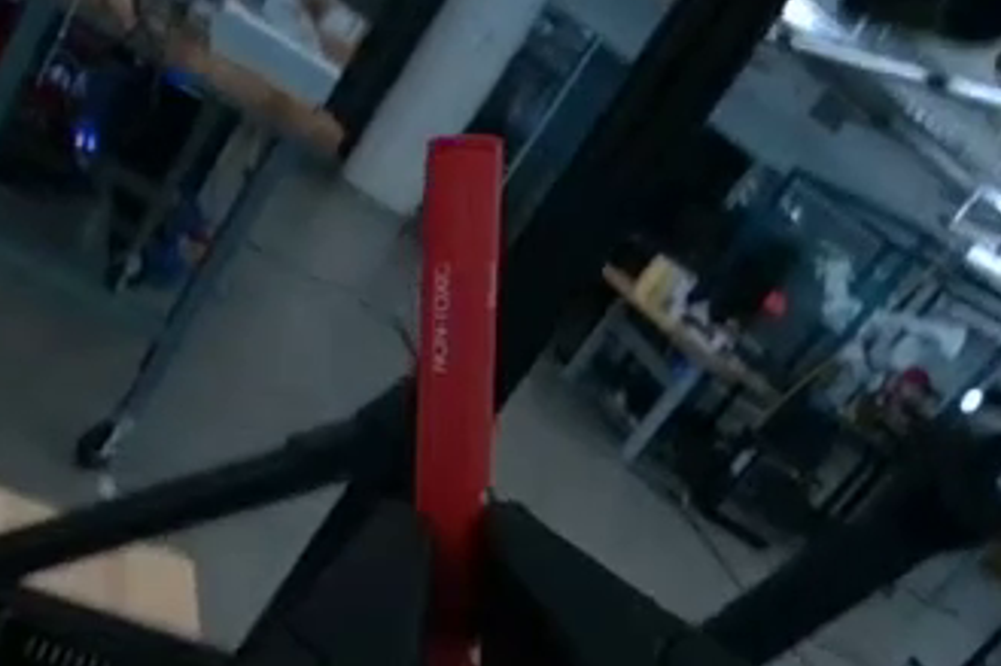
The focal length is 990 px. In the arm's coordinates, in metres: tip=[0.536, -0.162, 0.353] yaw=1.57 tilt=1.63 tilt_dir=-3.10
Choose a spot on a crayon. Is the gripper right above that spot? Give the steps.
Crayon: pixel (445, 485)
Going straight down, the gripper lands at: (459, 557)
Offset right in the image ≈ -0.006 m
Offset up in the image ≈ 0.000 m
Image right, in the arm's axes = (cos(yaw), sin(yaw)) = (cos(1.57), sin(1.57)) = (0.001, 1.000)
Image up, in the arm's axes = (-sin(yaw), cos(yaw)) = (-1.000, 0.001)
Move = offset right × image right + offset up × image up = -0.006 × (0.001, 1.000) + 0.000 × (-1.000, 0.001) = (0.000, -0.006) m
New position = tip + move = (0.536, -0.162) + (0.000, -0.006) = (0.536, -0.168) m
Distance to move = √(0.000² + (-0.006)²) = 0.006 m
Lined up (within 0.02 m)? 0.006 < 0.02, so yes
